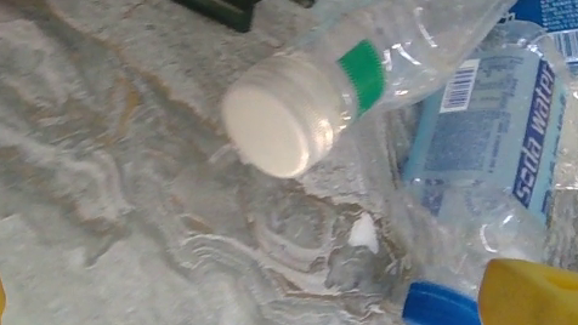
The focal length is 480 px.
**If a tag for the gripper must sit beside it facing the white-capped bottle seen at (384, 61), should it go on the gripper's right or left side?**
right

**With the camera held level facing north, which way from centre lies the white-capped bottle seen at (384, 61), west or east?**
east

